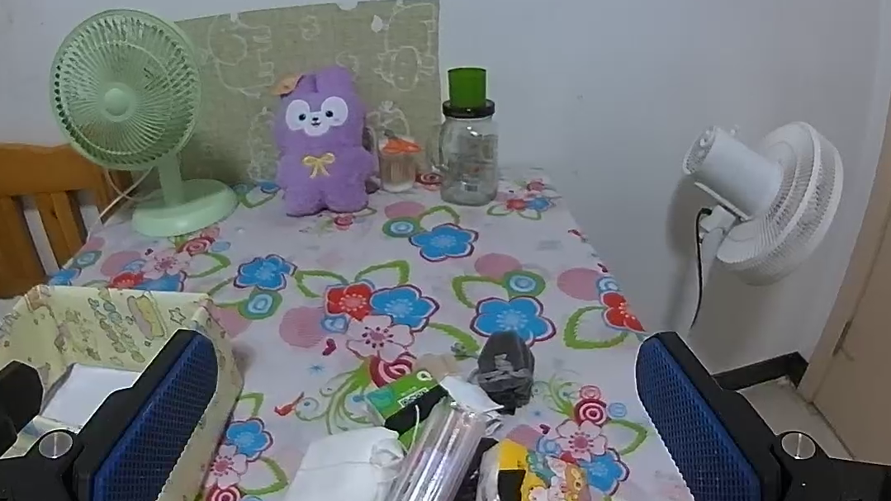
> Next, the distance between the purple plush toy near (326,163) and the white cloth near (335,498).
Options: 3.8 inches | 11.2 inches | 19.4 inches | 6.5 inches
19.4 inches
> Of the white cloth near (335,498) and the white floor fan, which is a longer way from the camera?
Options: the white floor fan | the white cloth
the white floor fan
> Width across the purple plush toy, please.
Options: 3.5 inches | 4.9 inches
4.9 inches
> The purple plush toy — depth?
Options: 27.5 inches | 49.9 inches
27.5 inches
